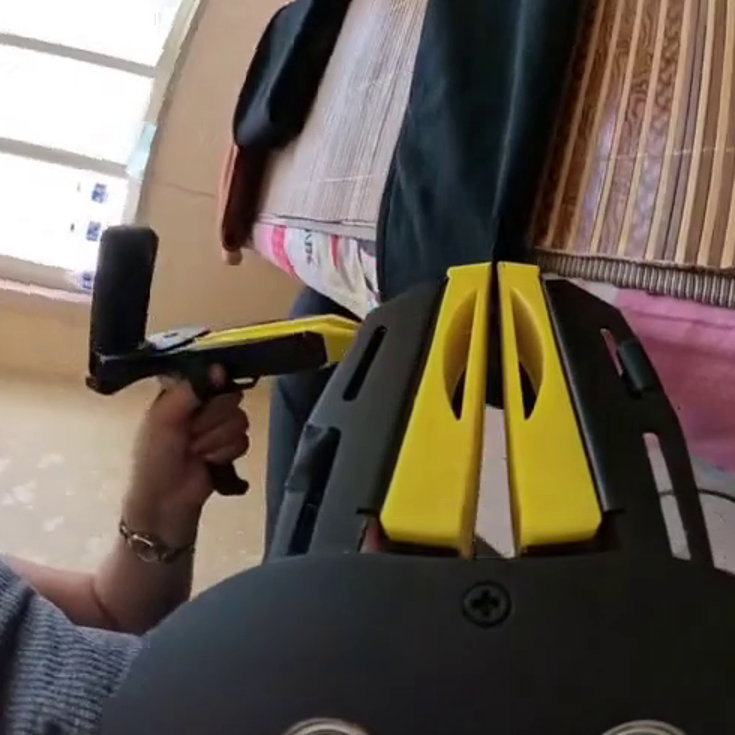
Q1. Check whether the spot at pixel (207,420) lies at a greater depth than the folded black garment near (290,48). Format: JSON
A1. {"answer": false}

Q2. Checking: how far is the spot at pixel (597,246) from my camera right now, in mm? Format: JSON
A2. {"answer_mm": 133}

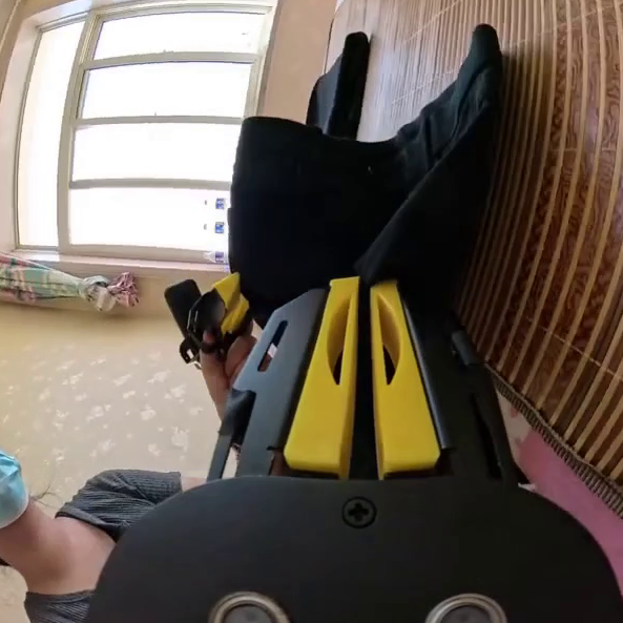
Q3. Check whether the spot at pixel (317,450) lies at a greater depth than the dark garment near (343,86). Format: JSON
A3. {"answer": false}

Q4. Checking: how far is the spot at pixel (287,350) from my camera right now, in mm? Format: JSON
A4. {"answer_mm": 88}

